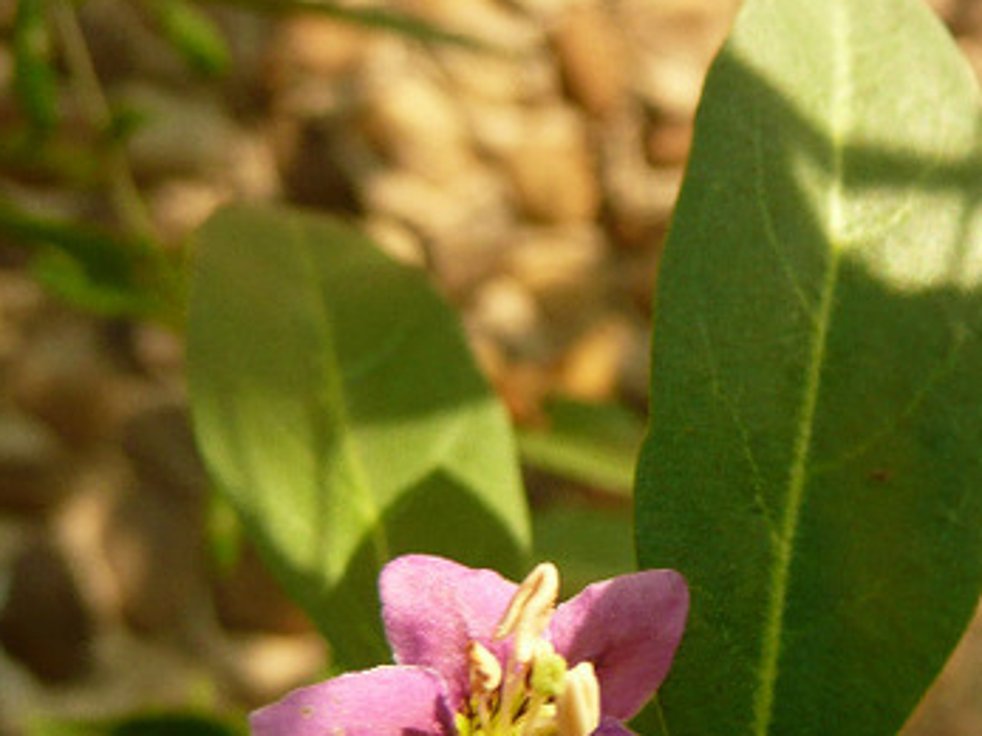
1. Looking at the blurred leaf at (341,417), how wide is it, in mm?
14 mm.
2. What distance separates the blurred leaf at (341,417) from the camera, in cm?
8.7 cm.
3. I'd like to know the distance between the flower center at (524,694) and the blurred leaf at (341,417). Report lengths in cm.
2.3 cm.
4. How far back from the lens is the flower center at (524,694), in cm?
7.1 cm.
